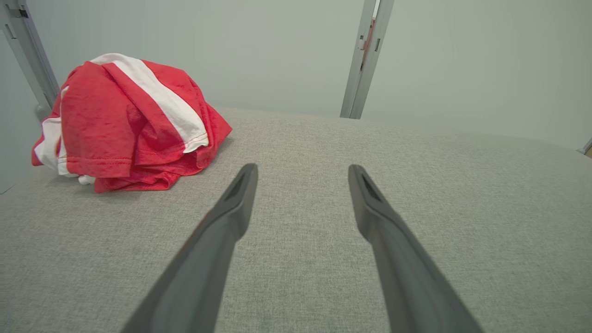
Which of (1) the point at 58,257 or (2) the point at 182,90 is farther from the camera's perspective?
(2) the point at 182,90

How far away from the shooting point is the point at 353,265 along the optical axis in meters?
0.20

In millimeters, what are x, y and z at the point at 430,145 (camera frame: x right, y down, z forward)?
(234, -22, 393)

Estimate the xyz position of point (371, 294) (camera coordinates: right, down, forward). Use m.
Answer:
(0.061, 0.112, 0.182)

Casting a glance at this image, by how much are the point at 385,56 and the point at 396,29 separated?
7.5 centimetres

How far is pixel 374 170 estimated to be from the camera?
30.7cm

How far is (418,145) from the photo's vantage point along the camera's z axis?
38.4 centimetres

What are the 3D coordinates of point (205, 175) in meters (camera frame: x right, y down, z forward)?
(-0.110, 0.021, 0.272)

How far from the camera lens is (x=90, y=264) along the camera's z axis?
0.18m

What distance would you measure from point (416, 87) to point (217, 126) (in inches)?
27.02

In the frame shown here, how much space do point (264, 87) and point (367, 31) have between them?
346 mm

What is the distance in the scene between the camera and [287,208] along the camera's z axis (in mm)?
241

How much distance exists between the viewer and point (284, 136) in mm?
365

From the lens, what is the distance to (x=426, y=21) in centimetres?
62.8

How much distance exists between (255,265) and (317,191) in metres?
0.11

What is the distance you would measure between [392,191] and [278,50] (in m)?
0.56

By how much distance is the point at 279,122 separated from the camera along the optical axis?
1.355 ft

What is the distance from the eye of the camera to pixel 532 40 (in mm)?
648

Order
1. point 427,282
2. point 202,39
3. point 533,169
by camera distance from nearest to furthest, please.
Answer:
point 427,282 → point 533,169 → point 202,39

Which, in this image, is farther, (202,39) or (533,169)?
(202,39)

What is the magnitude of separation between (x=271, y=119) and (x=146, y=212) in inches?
10.39

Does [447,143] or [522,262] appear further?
[447,143]

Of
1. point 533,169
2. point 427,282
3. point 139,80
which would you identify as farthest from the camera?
point 533,169
